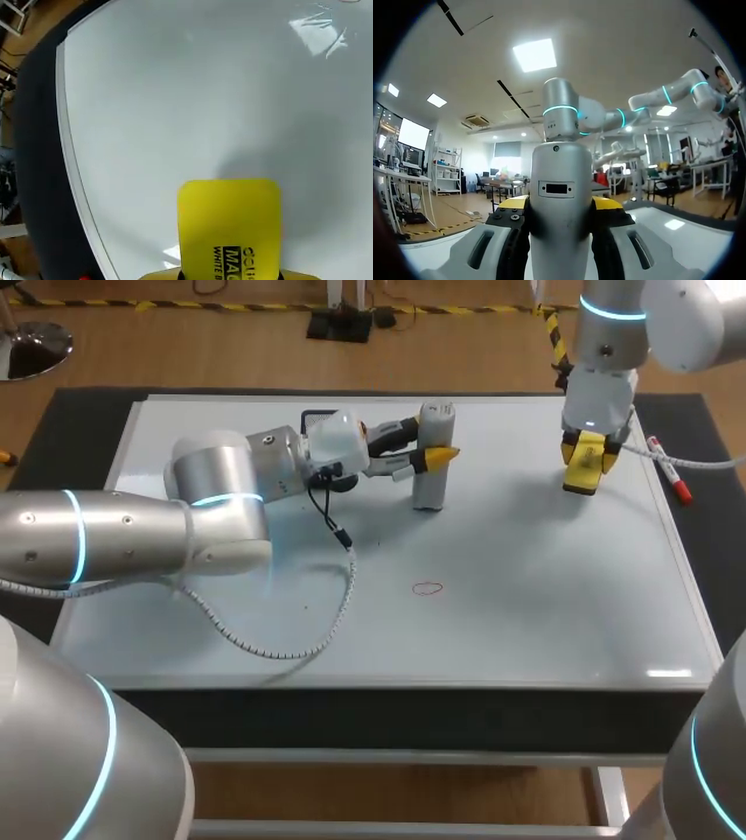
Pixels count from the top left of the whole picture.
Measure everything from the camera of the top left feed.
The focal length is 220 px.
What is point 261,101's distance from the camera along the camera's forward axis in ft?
0.548

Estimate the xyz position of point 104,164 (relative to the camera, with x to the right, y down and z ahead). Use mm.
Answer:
(-78, 21, 194)

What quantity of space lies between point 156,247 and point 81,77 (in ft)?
0.681

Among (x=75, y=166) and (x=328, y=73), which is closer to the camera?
(x=328, y=73)

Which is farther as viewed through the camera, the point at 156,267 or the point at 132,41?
the point at 132,41

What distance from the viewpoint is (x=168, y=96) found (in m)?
0.190

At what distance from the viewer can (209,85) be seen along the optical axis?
183 millimetres

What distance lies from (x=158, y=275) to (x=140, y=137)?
0.126 m

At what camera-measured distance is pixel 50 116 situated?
0.236m

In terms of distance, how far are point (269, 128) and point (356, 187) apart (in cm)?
8.8

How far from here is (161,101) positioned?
0.627 ft

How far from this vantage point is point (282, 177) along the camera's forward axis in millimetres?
149

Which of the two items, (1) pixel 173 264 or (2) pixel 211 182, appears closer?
(2) pixel 211 182

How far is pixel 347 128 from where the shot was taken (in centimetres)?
14.3

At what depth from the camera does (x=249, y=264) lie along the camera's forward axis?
0.077m

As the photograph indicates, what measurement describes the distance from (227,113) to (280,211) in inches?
4.09

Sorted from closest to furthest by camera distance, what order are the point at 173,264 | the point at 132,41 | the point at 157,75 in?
the point at 173,264 → the point at 157,75 → the point at 132,41

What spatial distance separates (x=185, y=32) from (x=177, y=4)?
0.054 m

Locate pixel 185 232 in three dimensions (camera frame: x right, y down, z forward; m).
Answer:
(-0.001, 0.039, 0.087)

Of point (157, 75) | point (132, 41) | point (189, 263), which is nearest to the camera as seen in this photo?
point (189, 263)

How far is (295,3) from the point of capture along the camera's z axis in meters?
0.185

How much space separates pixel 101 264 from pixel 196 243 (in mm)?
146

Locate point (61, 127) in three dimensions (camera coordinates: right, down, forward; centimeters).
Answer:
(-14.8, -2.1, 22.4)
